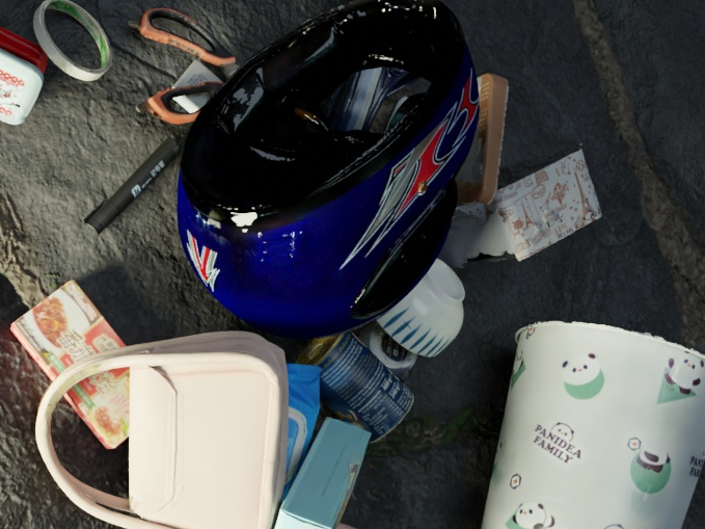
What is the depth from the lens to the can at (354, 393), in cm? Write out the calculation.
Opposite edges: (310, 342), (398, 425)
Real span across the line of sight ≈ 12.7 cm
Apparent span = √((398 - 310)² + (425 - 342)²) = 121 px
Focal length ≈ 950 px
Depth = focal length × real span / apparent span = 950 × 12.7 / 121 = 99.7 cm
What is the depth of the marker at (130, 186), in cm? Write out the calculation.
Opposite edges: (91, 227), (182, 138)
Real span across the line of sight ≈ 12.8 cm
Apparent span = √((182 - 91)² + (227 - 138)²) = 127 px
Depth = focal length × real span / apparent span = 950 × 12.8 / 127 = 95.7 cm
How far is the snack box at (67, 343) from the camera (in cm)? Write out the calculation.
Opposite edges: (27, 311), (127, 438)
Real span across the line of sight ≈ 15.6 cm
Apparent span = √((127 - 27)² + (438 - 311)²) = 162 px
Depth = focal length × real span / apparent span = 950 × 15.6 / 162 = 91.5 cm
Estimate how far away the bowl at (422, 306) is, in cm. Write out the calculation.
Opposite edges: (395, 341), (459, 277)
Real span across the line of sight ≈ 9.6 cm
Apparent span = √((459 - 395)² + (341 - 277)²) = 91 px
Depth = focal length × real span / apparent span = 950 × 9.6 / 91 = 100.2 cm
